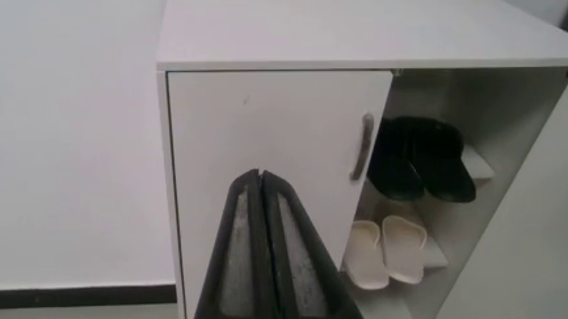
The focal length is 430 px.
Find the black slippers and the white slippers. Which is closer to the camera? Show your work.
Black slippers: pixel (424, 172), depth ≈ 61.1 cm
White slippers: pixel (388, 251), depth ≈ 75.1 cm
Depths: 61.1 < 75.1
Closer to the camera: black slippers
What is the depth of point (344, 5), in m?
0.575
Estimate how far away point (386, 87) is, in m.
0.446
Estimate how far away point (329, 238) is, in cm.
58.1
